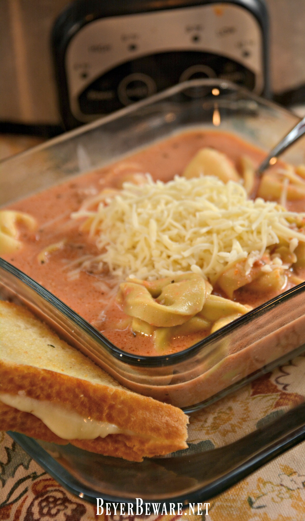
<question>I'm curious how long the slow cooker control panel seen at (160, 55) is. Use cm. Round it.</question>
<answer>13</answer>
<question>I'd like the real length of the cooked pasta piece seen at (166, 301), please. Use cm. Round it.</question>
<answer>4</answer>
<question>farther from camera: the slow cooker control panel seen at (160, 55) or the cooked pasta piece seen at (166, 301)?</question>
<answer>slow cooker control panel</answer>
